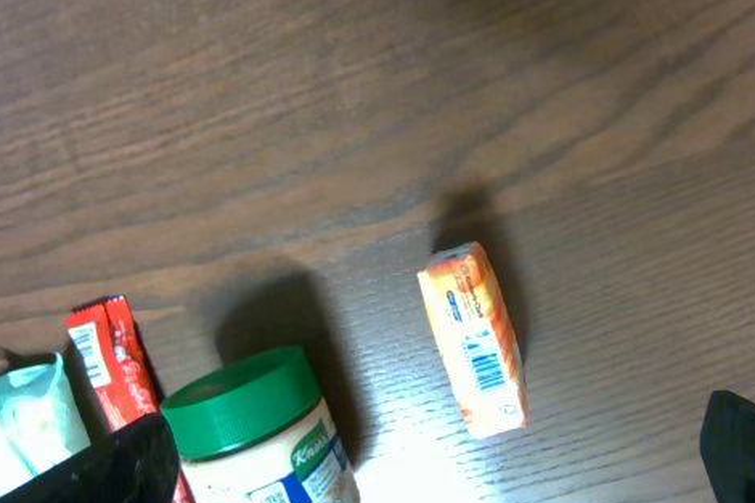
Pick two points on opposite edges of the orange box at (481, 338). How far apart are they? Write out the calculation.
Actual span ~ 3.0 cm
Edges: (441, 352), (511, 329)
Span in the image = sqrt((511 - 441)**2 + (352 - 329)**2) = 74 px
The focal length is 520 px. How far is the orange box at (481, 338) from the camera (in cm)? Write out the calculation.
Depth = focal length * actual span / span in the image = 520 * 3.0 / 74 = 21.1 cm
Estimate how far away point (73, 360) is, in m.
0.278
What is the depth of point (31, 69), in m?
0.261
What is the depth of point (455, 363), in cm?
21.1
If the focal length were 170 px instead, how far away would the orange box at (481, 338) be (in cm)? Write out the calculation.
Depth = focal length * actual span / span in the image = 170 * 3.0 / 74 = 6.9 cm
